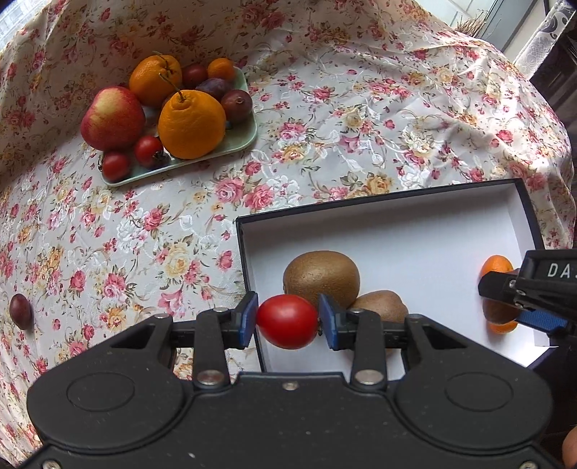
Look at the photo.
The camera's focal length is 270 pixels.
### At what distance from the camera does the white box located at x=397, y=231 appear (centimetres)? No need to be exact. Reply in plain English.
Close to 24 cm.

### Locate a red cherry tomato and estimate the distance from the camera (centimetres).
x=287, y=322, 13 cm

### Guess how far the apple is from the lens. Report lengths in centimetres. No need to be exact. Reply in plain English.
About 20 cm.

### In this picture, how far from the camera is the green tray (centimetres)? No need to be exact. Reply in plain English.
It's about 26 cm away.

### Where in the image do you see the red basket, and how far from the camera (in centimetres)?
I can't tell, because I don't see any red basket.

